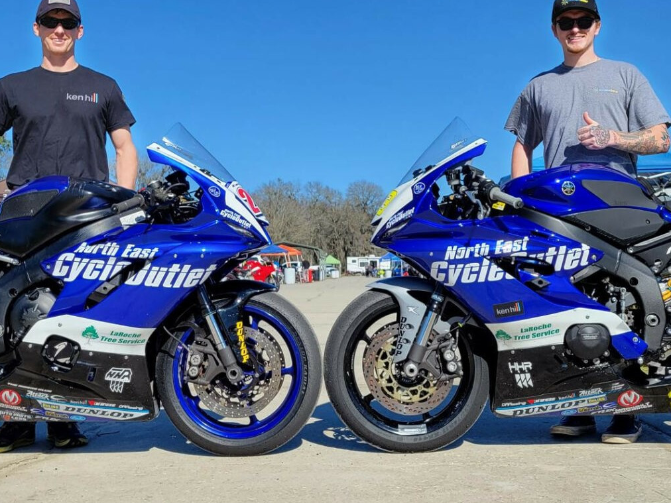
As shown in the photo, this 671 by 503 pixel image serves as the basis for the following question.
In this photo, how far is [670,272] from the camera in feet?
11.9

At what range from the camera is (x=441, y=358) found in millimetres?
3544

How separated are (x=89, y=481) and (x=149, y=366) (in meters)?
0.68

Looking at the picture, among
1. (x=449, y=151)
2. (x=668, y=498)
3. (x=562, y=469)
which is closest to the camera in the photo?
(x=668, y=498)

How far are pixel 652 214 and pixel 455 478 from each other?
5.03 ft

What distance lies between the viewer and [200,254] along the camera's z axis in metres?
3.43

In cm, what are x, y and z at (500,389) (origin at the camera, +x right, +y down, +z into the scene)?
(75, 63, 348)

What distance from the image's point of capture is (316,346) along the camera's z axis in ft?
11.6

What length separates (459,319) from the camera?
3588 millimetres

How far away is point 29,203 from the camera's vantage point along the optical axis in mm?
3499

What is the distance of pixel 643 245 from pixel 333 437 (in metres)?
1.76

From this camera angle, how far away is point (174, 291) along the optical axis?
3.44 metres

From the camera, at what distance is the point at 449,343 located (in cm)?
355

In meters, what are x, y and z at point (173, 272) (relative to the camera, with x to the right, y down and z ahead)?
(-0.73, 0.09, 3.42)

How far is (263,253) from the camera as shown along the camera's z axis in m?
3.80

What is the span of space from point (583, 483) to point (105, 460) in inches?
82.3

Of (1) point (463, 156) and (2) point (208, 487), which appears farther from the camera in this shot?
(1) point (463, 156)

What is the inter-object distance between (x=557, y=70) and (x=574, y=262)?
1.33 m

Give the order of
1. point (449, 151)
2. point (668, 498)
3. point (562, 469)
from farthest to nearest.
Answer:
point (449, 151), point (562, 469), point (668, 498)

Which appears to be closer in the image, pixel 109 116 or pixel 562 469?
pixel 562 469

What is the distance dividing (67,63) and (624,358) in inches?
128

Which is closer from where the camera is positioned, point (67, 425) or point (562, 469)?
point (562, 469)

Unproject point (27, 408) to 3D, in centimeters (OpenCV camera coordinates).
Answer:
(-141, 72, 345)
